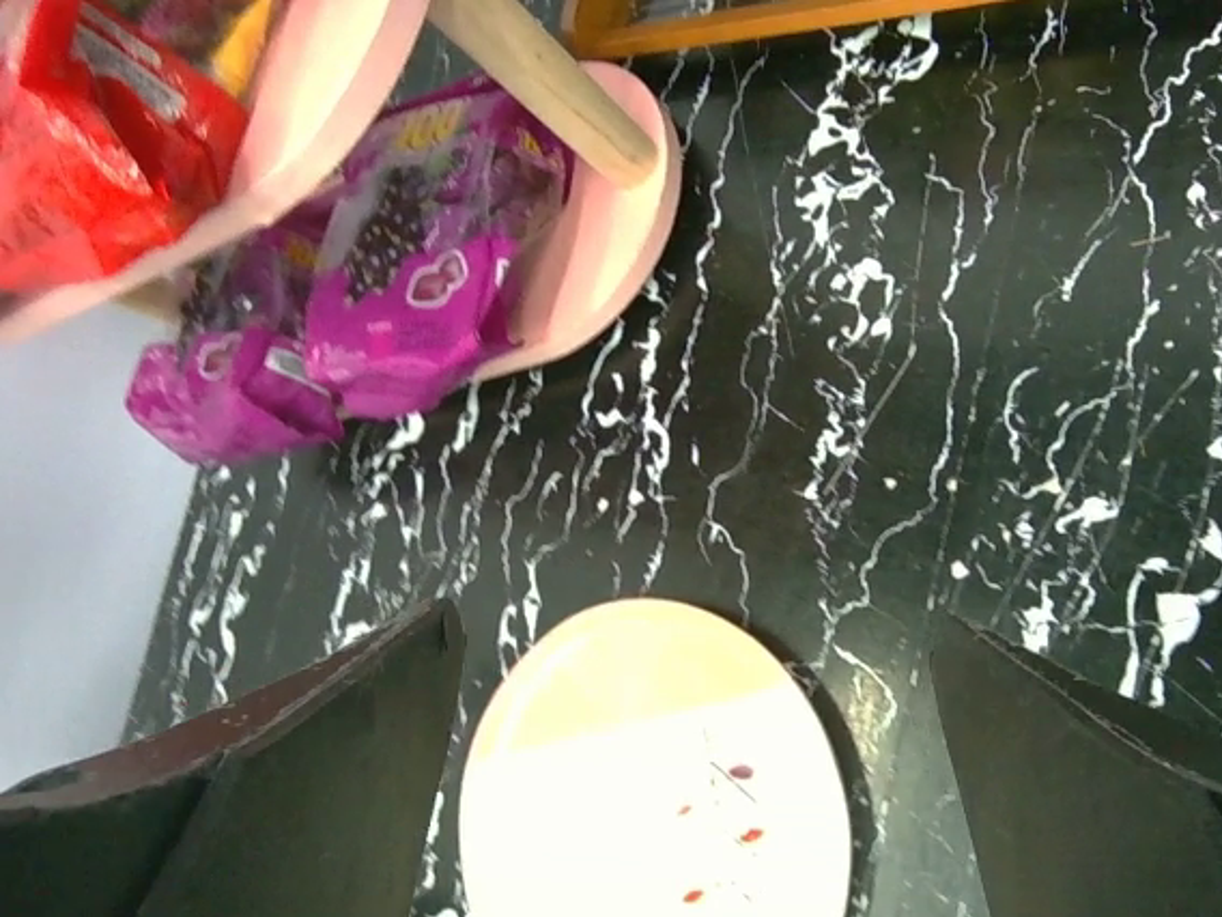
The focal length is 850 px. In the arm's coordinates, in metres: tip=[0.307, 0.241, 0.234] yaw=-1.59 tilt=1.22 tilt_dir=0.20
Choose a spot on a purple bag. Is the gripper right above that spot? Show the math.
Purple bag: at (399, 270)
Spot straight below the gripper: (989, 708)
Error right in the image: about -0.249 m
Error up in the image: about 0.227 m
Image right, in the arm's axes = (cos(yaw), sin(yaw)) = (cos(-1.59), sin(-1.59)) = (-0.019, -1.000)
Image up, in the arm's axes = (-sin(yaw), cos(yaw)) = (1.000, -0.019)
Move = error right * image right + error up * image up = -0.249 * (-0.019, -1.000) + 0.227 * (1.000, -0.019) = (0.232, 0.245) m
New position = tip + move = (0.307, 0.241) + (0.232, 0.245) = (0.539, 0.486) m
Distance to move = sqrt(0.232^2 + 0.245^2) = 0.337 m
Lined up (within 0.02 m)? 0.337 >= 0.02, so no
